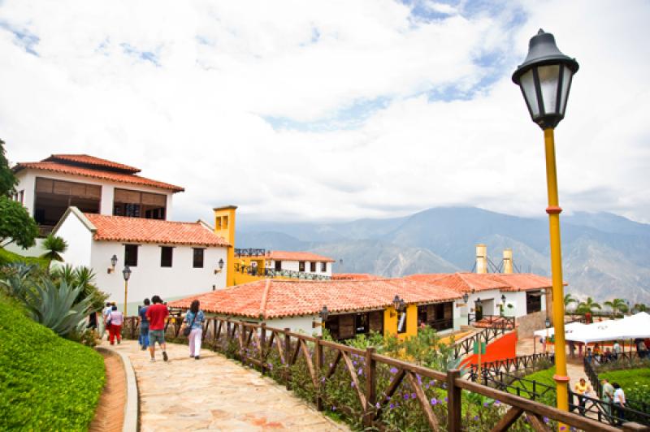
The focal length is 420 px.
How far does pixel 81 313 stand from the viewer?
9703 millimetres

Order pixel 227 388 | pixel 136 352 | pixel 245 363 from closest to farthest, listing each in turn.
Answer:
pixel 227 388
pixel 245 363
pixel 136 352

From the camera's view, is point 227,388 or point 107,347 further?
point 107,347

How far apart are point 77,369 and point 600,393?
16585 millimetres

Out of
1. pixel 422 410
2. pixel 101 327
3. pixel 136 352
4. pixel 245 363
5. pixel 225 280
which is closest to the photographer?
pixel 422 410

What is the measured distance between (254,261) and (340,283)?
85.7ft

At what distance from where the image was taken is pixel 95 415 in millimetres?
5305

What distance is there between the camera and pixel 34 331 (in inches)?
260

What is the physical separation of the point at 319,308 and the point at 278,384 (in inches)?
380

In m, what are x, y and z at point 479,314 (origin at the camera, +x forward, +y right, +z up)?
(31.62, 11.71, -7.47)

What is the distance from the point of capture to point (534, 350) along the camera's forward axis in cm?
2675

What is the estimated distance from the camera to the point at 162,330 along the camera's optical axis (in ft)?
33.5

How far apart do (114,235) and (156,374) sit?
54.7 feet

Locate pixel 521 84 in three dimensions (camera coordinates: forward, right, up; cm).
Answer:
(334, 157, 105)

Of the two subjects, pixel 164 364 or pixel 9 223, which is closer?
pixel 164 364

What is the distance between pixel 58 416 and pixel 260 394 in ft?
11.4

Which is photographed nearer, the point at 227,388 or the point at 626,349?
the point at 227,388

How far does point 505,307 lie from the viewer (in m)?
33.3

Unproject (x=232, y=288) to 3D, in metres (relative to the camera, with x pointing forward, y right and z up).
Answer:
(19.73, -4.35, -3.43)

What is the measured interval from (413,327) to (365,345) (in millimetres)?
14595

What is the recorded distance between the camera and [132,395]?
633 cm

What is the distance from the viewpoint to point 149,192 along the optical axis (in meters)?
32.6

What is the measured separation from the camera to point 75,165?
31.4m
